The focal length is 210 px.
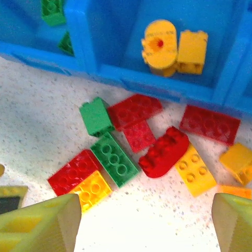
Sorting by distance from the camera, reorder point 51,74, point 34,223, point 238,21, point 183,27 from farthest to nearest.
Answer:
1. point 51,74
2. point 183,27
3. point 238,21
4. point 34,223

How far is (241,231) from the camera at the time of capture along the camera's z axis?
64 millimetres

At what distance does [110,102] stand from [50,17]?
15.8cm

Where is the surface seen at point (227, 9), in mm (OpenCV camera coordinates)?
(136, -157, 265)

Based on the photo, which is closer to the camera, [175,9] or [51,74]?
[175,9]

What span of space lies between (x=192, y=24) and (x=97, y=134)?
0.645 feet

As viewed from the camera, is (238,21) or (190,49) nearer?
(238,21)

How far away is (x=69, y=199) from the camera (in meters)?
0.084

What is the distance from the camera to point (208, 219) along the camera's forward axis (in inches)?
9.19

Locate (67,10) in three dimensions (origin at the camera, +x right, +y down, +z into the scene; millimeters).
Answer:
(-52, -105, 191)

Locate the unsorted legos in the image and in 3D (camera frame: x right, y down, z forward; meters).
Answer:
(147, 141), at (0.027, 0.019, 0.248)

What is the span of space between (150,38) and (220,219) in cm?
22.4

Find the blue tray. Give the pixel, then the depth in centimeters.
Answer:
(147, 86), 23.0 centimeters

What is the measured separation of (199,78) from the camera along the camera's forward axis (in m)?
0.260

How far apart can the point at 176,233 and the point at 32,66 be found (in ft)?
0.953

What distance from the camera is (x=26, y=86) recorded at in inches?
12.90

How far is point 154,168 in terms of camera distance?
0.735 ft

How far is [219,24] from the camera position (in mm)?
264

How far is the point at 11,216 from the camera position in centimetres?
7.2
